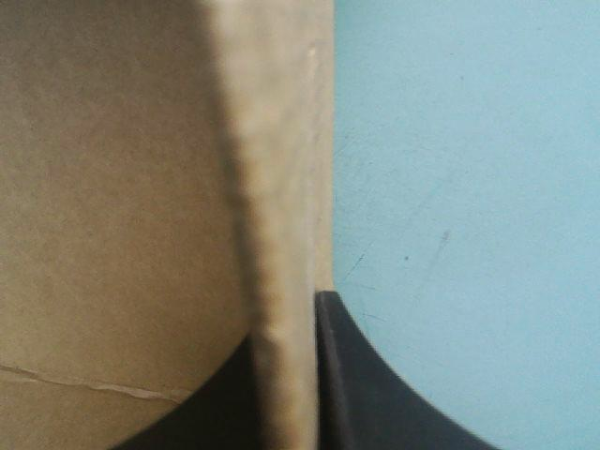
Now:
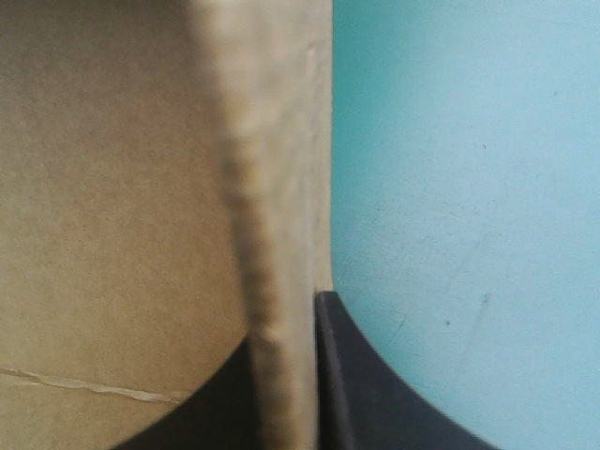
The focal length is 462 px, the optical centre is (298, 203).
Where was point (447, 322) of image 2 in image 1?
[406, 258]
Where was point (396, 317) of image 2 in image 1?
[355, 250]
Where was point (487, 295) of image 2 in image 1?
[447, 233]
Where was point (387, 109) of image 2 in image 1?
[363, 23]
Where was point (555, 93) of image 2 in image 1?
[537, 27]
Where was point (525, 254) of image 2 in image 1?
[488, 194]
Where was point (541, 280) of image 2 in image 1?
[500, 221]
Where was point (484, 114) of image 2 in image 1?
[464, 42]
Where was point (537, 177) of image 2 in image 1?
[509, 116]
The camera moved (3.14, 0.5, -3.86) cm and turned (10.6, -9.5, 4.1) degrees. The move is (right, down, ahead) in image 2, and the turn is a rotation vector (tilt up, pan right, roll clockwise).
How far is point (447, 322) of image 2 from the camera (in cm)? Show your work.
Match in image 1: (406, 258)
Lens distortion: small
Without the rotation = (406, 258) rotated by (-10.6, 9.5, -4.1) degrees = (505, 342)
Shift in x = 505 - 447 = 58 px
Pixels from centre = 505 - 298 = 207 px
Depth = (focal length * move right - pixels from centre * move ahead) / shift = (462 * 3.14 - 207 * (-3.86)) / 58 = (1450.68 - (-799.02)) / 58 = 2249.7 / 58 = 38.8 cm
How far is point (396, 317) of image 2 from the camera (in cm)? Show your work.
Match in image 1: (355, 250)
Lens distortion: small
Without the rotation = (355, 250) rotated by (-10.6, 9.5, -4.1) degrees = (446, 335)
Shift in x = 446 - 396 = 50 px
Pixels from centre = 446 - 298 = 148 px
Depth = (focal length * move right - pixels from centre * move ahead) / shift = (462 * 3.14 - 148 * (-3.86)) / 50 = (1450.68 - (-571.28)) / 50 = 2021.96 / 50 = 40.4 cm
